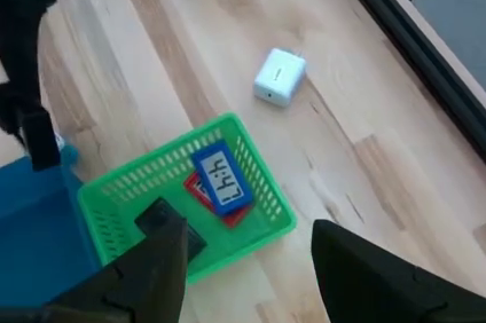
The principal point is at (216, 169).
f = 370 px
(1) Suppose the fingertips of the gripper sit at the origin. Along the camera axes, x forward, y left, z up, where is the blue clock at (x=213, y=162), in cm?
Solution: (22.8, 1.3, 2.7)
